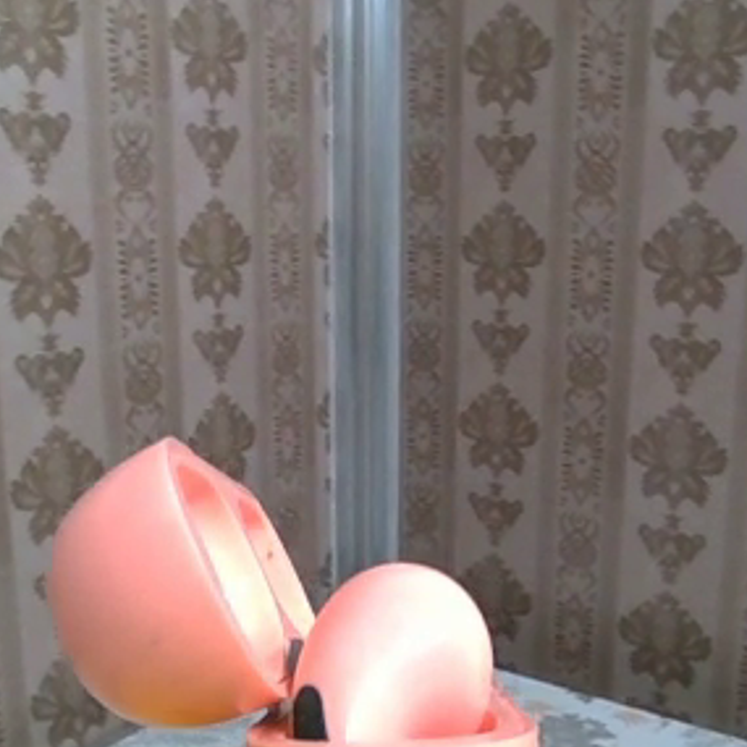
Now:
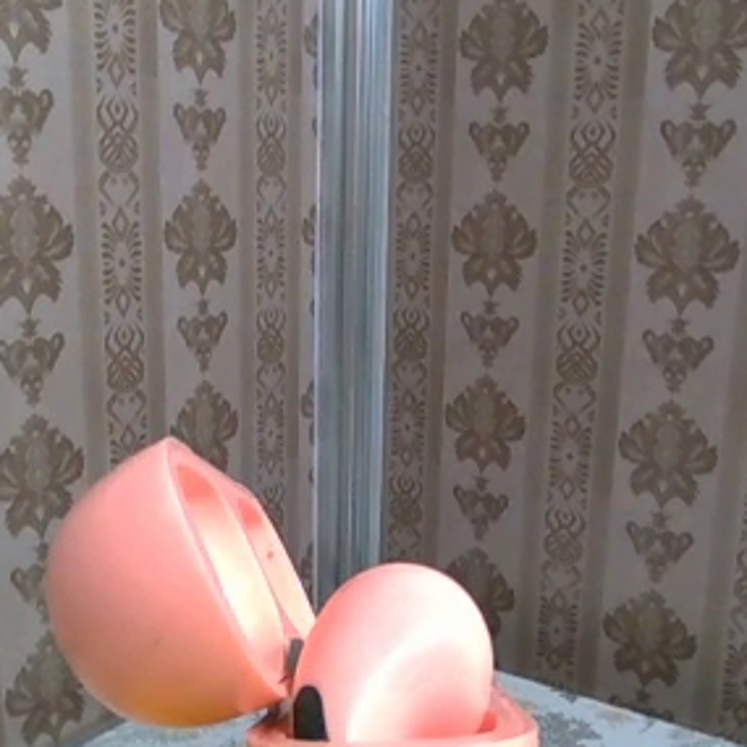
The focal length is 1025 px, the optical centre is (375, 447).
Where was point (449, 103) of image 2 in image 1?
[457, 117]
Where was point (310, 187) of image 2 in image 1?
[323, 202]
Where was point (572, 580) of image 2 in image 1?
[587, 584]
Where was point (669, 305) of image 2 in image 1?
[676, 309]
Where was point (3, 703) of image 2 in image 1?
[29, 708]
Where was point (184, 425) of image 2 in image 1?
[201, 436]
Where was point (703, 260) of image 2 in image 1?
[708, 264]
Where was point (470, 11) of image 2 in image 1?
[475, 27]
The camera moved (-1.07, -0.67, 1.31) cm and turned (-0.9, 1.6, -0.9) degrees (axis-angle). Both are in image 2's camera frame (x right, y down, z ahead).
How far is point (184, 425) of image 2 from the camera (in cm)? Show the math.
In image 1: (201, 436)
Lens distortion: small
Corrected for the turn = (201, 436) rotated by (0.9, -1.6, 0.9) degrees = (172, 417)
Shift in x = 172 - 184 = -12 px
Pixels from centre = 172 - 375 = -203 px
Depth = (focal length × move right - pixels from centre × move ahead) / shift = (1025 × (-1.07) - (-203) × 1.31) / (-12) = (-1096.75 - (-265.93)) / (-12) = -830.82 / (-12) = 69.2 cm
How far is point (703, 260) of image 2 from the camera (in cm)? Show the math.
In image 1: (708, 264)
Lens distortion: small
Corrected for the turn = (708, 264) rotated by (0.9, -1.6, 0.9) degrees = (680, 254)
Shift in x = 680 - 703 = -23 px
Pixels from centre = 680 - 375 = 305 px
Depth = (focal length × move right - pixels from centre × move ahead) / shift = (1025 × (-1.07) - 305 × 1.31) / (-23) = (-1096.75 - 399.55) / (-23) = -1496.3 / (-23) = 65.1 cm
